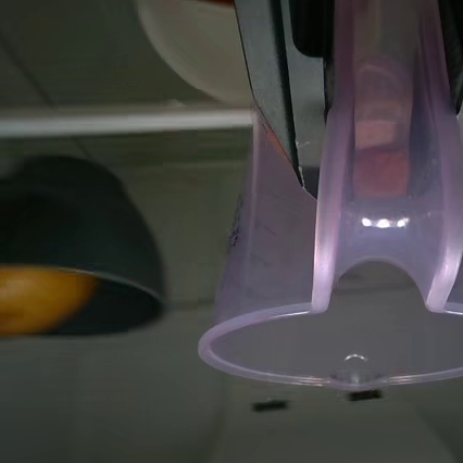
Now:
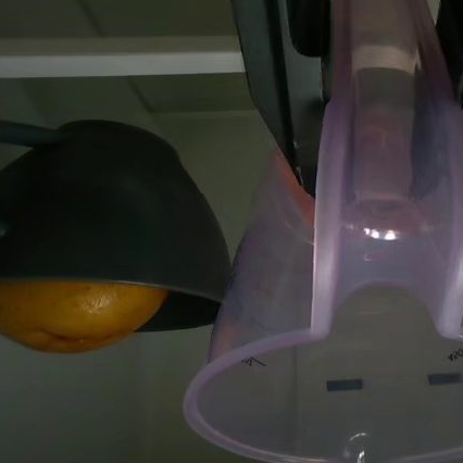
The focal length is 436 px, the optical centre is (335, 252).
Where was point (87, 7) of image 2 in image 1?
[24, 71]
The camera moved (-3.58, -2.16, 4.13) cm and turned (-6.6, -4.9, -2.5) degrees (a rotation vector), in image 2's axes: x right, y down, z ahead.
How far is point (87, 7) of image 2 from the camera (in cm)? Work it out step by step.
Match in image 1: (24, 71)
Lens distortion: small
With the camera's turn undone = (24, 71) rotated by (6.6, 4.9, 2.5) degrees = (71, 8)
Parallax in x = 71 − 87 = -16 px
Pixels from centre = 71 − 335 = -264 px
Depth = (focal length × move right − pixels from centre × move ahead) ÷ parallax = (436 × (-3.58) − (-264) × 4.13) ÷ (-16) = (-1560.88 − (-1090.32)) ÷ (-16) = -470.56 ÷ (-16) = 29.4 cm
